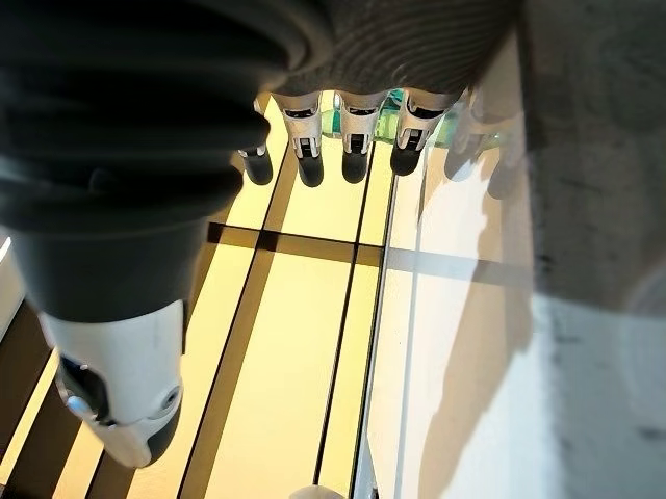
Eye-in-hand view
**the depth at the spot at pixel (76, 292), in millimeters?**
55

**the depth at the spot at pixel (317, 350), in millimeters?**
661

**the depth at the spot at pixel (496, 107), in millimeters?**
67

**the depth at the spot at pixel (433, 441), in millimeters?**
91

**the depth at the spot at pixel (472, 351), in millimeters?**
67

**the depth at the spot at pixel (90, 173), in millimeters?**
49

